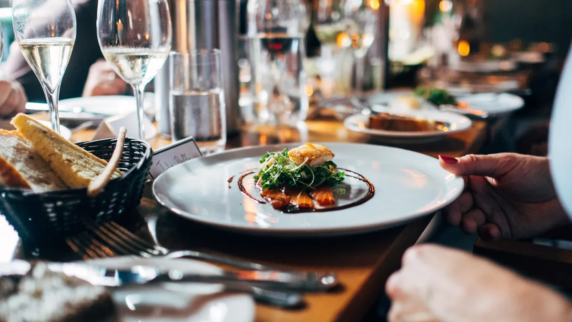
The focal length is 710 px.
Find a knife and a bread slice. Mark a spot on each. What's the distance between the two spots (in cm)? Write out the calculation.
Knife: at (185, 276), depth ≈ 47.1 cm
Bread slice: at (62, 153), depth ≈ 59.5 cm
Difference in the image plane ≈ 14.8 cm
Depth difference = 59.5 - 47.1 = 12.4 cm
Straight-line distance = √(difference in the image plane² + depth difference²) = √(14.8² + 12.4²) = 19.3 cm
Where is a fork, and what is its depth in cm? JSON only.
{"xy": [139, 246], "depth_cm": 52.9}
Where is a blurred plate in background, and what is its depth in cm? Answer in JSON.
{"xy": [95, 106], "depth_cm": 106.7}
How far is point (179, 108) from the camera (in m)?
0.87
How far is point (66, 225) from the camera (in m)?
0.54
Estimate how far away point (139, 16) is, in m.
0.71
